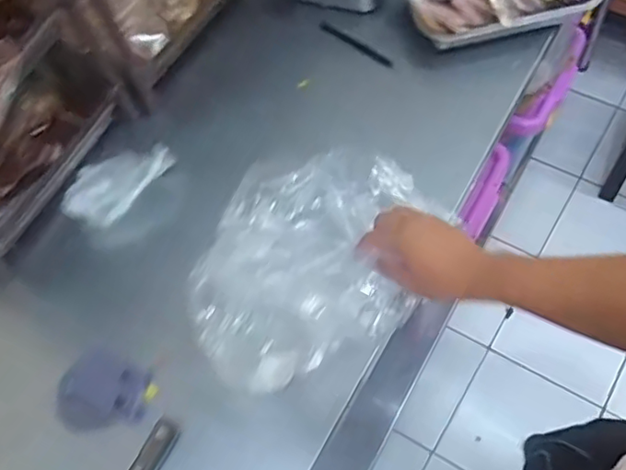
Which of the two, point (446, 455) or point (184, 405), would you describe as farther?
point (446, 455)

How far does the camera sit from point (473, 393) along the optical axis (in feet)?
4.502

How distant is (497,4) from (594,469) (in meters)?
0.562

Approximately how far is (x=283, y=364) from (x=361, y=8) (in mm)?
546

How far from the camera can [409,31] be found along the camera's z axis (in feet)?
2.714

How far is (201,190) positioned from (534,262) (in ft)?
1.659

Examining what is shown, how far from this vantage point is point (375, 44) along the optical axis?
0.838m

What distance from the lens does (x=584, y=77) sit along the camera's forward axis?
5.647ft

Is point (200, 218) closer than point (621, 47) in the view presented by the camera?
Yes

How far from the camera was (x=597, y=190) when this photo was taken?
5.169 feet

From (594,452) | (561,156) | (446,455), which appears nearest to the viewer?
(594,452)

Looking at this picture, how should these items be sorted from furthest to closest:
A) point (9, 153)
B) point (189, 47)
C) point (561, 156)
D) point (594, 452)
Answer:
point (561, 156), point (189, 47), point (9, 153), point (594, 452)

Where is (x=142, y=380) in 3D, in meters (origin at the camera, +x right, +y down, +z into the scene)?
(-0.178, 0.153, 0.627)

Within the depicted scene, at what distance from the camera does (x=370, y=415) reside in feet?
4.447

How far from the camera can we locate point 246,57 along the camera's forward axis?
90.1cm

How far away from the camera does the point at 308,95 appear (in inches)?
33.57

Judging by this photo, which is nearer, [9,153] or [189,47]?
[9,153]

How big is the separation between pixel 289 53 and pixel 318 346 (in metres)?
0.472

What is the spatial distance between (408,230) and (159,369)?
0.461 meters

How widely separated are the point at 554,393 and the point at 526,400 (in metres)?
0.067

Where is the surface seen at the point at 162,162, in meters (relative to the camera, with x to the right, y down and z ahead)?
(-0.181, -0.087, 0.741)

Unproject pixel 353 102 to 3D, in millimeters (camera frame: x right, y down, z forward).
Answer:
(57, -180, 831)

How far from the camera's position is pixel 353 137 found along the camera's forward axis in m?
0.834
